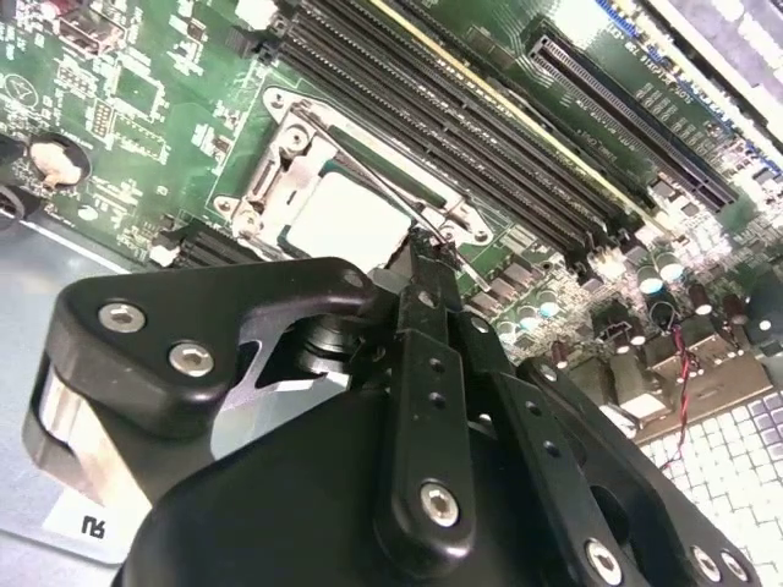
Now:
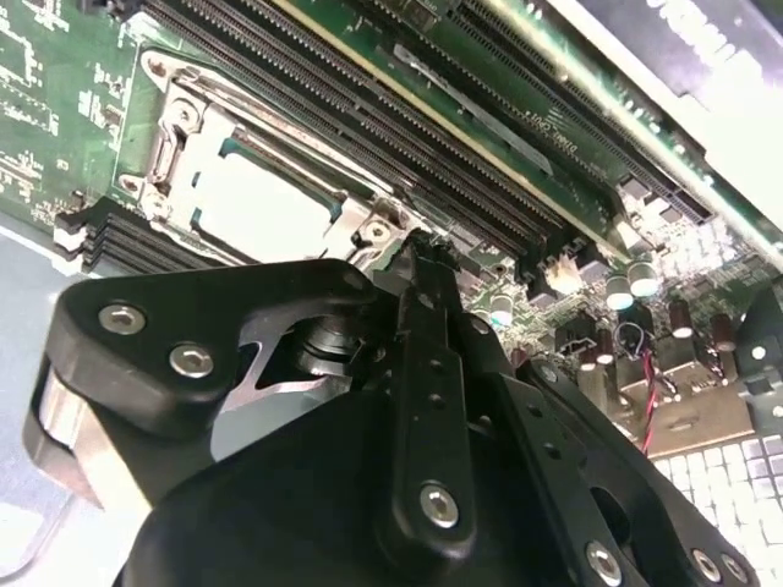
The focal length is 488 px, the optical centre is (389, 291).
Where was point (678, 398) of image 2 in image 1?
[701, 371]
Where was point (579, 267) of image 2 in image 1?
[623, 253]
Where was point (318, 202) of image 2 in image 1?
[400, 212]
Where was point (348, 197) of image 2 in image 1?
[425, 207]
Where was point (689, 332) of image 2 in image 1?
[709, 308]
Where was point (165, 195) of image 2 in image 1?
[259, 212]
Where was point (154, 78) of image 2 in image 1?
[272, 110]
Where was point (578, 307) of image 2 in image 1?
[612, 297]
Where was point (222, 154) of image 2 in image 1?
[321, 174]
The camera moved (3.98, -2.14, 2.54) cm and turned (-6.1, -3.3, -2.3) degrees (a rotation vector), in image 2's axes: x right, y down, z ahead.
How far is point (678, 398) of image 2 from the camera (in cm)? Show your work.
Match in image 1: (701, 371)
Lens distortion: small
Without the rotation = (701, 371) rotated by (6.1, 3.3, 2.3) degrees = (735, 334)
Parallax in y = 334 - 398 = -64 px
Pixels from centre = 334 - 291 = 43 px
Depth = (focal length · move down - pixels from centre · move ahead) / parallax = (488 · (-2.14) - 43 · 2.54) / (-64) = (-1044.32 - 109.22) / (-64) = -1153.54 / (-64) = 18.0 cm
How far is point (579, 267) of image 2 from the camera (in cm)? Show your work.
Match in image 1: (623, 253)
Lens distortion: small
Without the rotation = (623, 253) rotated by (6.1, 3.3, 2.3) degrees = (665, 209)
Parallax in x = 665 - 579 = 86 px
Pixels from centre = 665 - 389 = 276 px
Depth = (focal length · move right - pixels from centre · move ahead) / parallax = (488 · 3.98 - 276 · 2.54) / 86 = (1942.24 - 701.04) / 86 = 1241.2 / 86 = 14.4 cm
